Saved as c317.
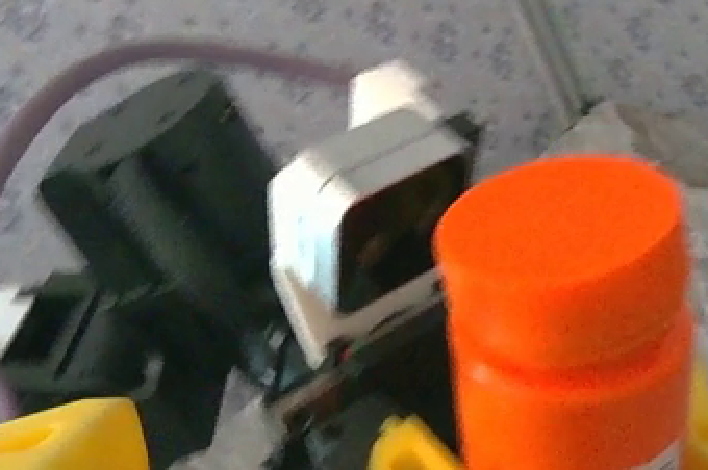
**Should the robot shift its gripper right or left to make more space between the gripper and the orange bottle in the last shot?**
left

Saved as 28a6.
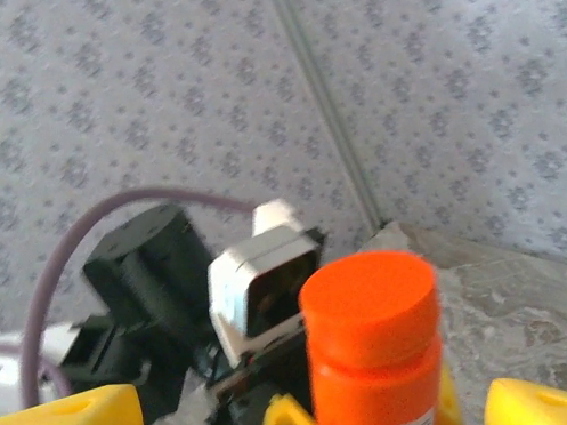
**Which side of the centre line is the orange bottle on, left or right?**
right

